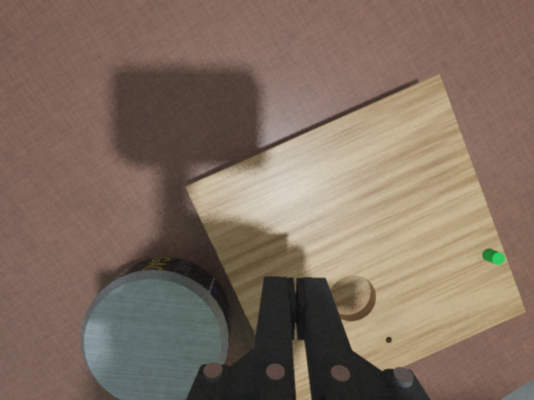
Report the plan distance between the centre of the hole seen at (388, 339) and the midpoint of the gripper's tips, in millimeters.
89
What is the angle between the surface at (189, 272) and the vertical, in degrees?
0
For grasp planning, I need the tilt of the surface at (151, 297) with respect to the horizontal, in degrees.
0
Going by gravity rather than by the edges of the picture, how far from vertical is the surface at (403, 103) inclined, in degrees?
90
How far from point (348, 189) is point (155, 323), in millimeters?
135
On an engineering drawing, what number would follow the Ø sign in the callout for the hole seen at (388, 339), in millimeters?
4
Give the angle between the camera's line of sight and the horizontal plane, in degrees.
83
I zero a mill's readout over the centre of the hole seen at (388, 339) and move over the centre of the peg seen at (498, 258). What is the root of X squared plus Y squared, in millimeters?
79
